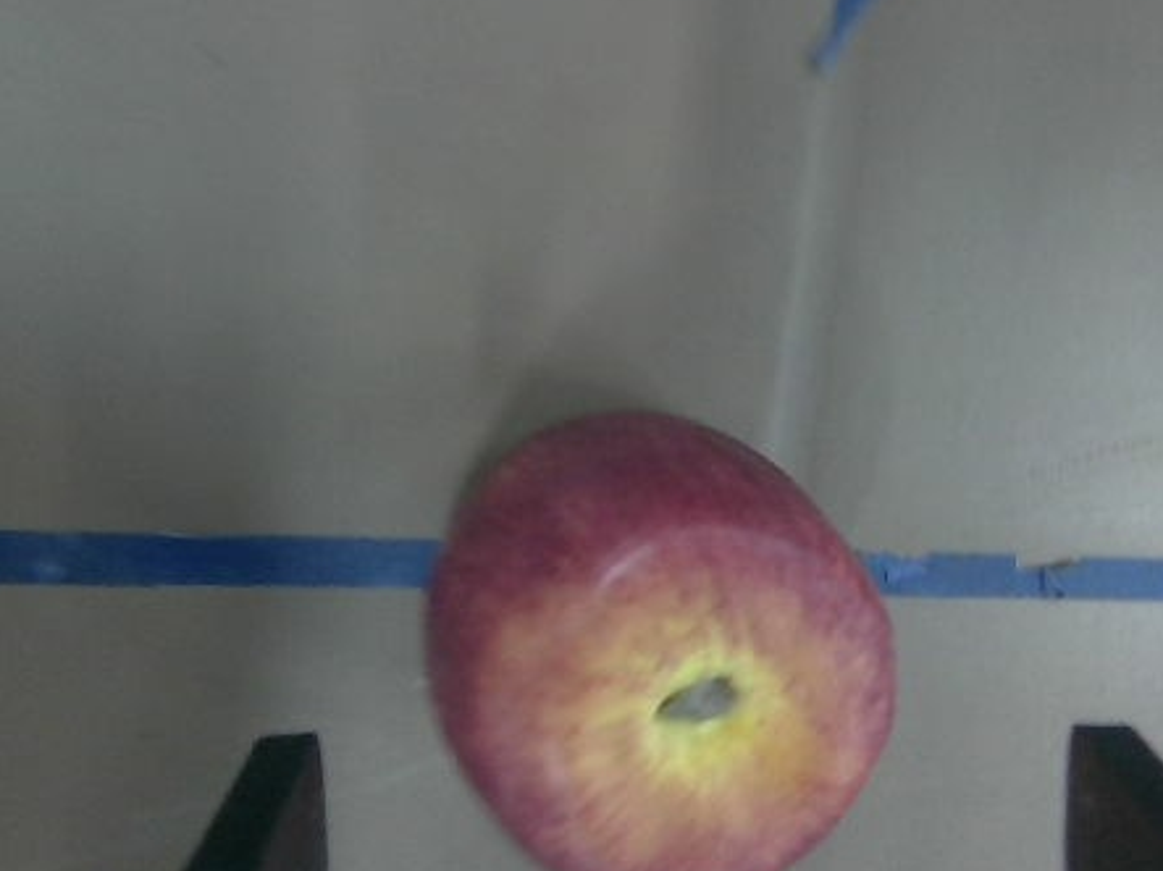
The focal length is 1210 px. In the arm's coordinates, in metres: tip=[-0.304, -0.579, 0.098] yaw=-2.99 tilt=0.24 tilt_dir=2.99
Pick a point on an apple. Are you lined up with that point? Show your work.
Apple: at (594, 649)
Going straight down, the gripper lands at: (600, 606)
Gap right in the picture ≈ -0.001 m
Gap up in the picture ≈ -0.007 m
Picture right, in the arm's axes = (cos(yaw), sin(yaw)) = (cos(-2.99), sin(-2.99)) = (-0.989, -0.151)
Picture up, in the arm's axes = (-sin(yaw), cos(yaw)) = (0.151, -0.989)
Move = gap right × picture right + gap up × picture up = -0.001 × (-0.989, -0.151) + (-0.007) × (0.151, -0.989) = (0.000, 0.007) m
New position = tip + move = (-0.304, -0.579) + (0.000, 0.007) = (-0.304, -0.572) m
Distance to move = √(0.000² + 0.007²) = 0.007 m
Lined up (within 0.02 m)? 0.007 < 0.02, so yes
